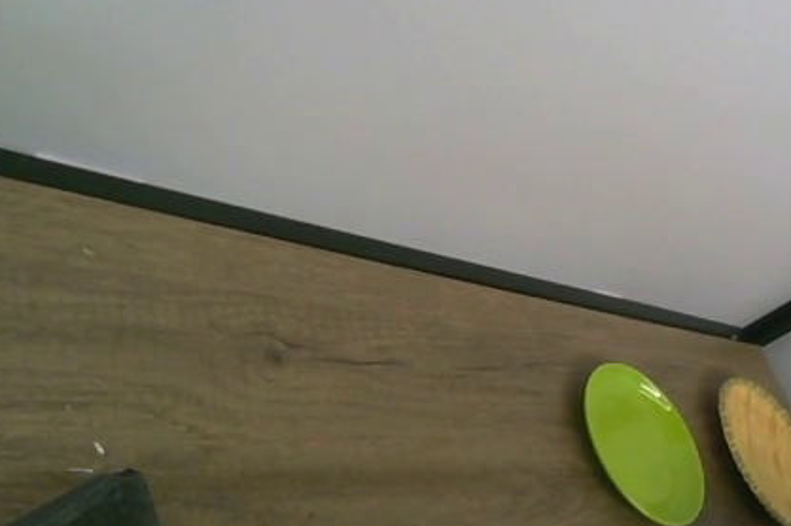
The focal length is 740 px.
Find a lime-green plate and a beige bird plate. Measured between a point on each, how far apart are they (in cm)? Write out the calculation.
Lime-green plate: pixel (640, 434), depth ≈ 67.4 cm
Beige bird plate: pixel (771, 449), depth ≈ 82.1 cm
Gap across the image ≈ 18.4 cm
Depth gap = 82.1 - 67.4 = 14.7 cm
Straight-line distance = sqrt(gap across the image^2 + depth gap^2) = sqrt(18.4^2 + 14.7^2) = 23.6 cm
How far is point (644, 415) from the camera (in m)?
0.690
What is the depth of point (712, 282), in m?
0.881
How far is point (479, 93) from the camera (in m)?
0.515
